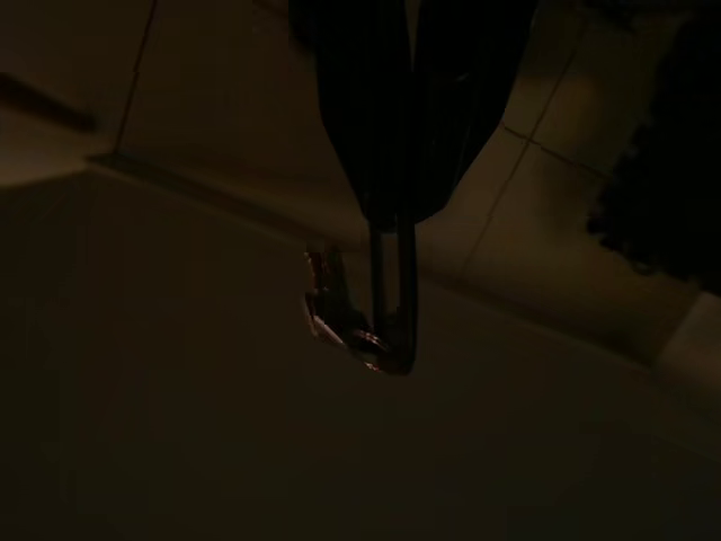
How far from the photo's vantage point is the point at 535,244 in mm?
796

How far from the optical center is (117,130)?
63.7 cm

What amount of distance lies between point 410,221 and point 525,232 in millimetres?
757

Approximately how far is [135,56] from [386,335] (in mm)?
673

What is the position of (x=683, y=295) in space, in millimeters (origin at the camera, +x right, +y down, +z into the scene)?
(607, 33, 832)

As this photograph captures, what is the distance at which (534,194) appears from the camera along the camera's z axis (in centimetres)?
76.7

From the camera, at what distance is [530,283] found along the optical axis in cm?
82.1

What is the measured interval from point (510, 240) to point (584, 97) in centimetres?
26.1

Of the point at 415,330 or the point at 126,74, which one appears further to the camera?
the point at 126,74

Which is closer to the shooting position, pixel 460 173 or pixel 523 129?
pixel 460 173

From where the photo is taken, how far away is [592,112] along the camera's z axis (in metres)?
0.742

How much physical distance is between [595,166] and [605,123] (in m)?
0.071

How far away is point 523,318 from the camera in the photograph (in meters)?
0.772

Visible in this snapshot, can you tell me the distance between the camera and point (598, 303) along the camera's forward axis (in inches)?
33.54

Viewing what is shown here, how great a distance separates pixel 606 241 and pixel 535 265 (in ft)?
0.425

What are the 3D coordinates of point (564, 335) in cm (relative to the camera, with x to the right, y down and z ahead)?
(36.1, 10.1, 78.8)

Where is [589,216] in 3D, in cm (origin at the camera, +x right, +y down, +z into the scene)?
(40.8, -10.9, 79.1)

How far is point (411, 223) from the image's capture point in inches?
3.41

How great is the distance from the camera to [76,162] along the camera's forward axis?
2.104ft

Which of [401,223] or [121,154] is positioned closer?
[401,223]

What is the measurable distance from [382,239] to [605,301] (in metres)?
0.876
